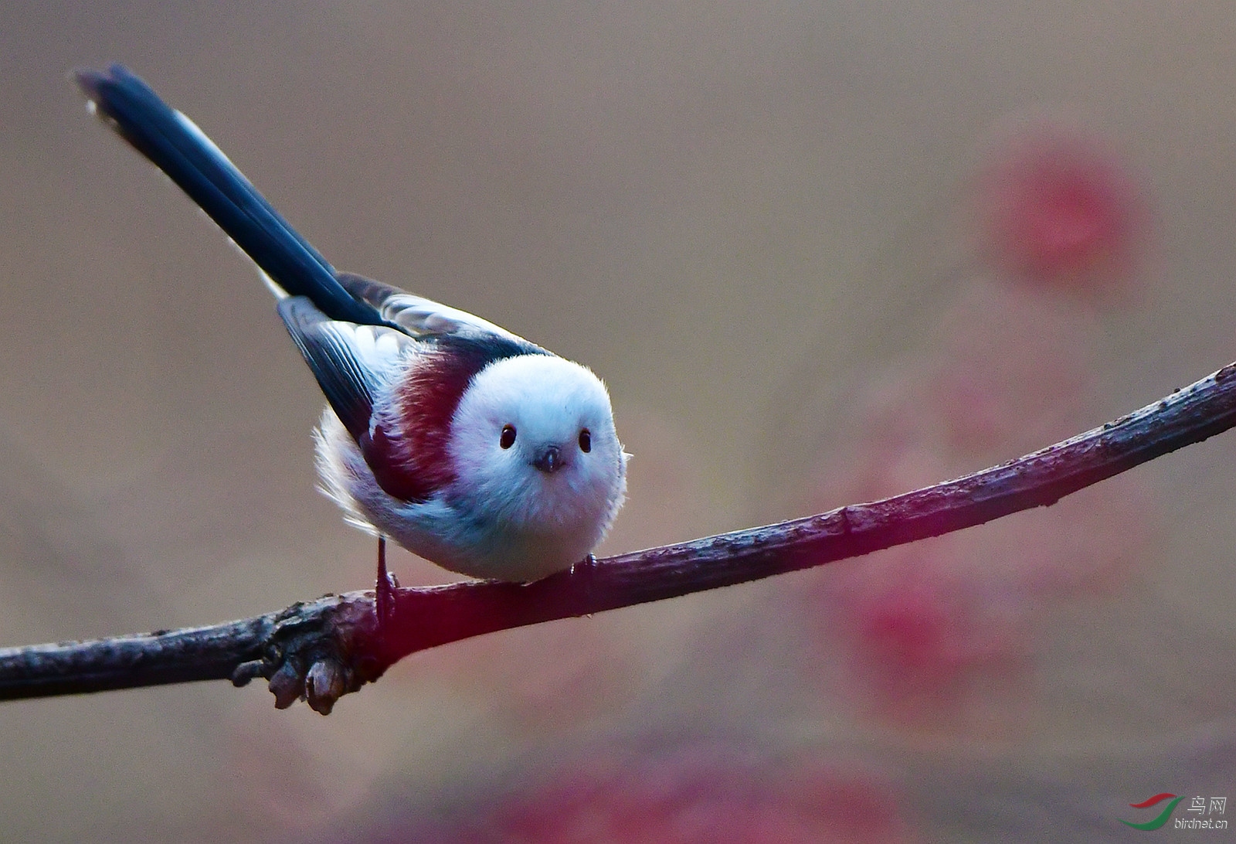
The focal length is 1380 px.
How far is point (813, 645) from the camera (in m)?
0.22
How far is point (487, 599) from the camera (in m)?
0.22
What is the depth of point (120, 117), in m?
0.24
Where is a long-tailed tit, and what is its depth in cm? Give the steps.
Position in the image: (409, 385)
Edge pixels: (79, 73), (584, 556)
Apparent span = sqrt((584 - 79)**2 + (556 - 73)**2) = 699 px
True span ~ 11.5 cm
Distance = focal length * true span / apparent span = 1380 * 11.5 / 699 = 22.7 cm
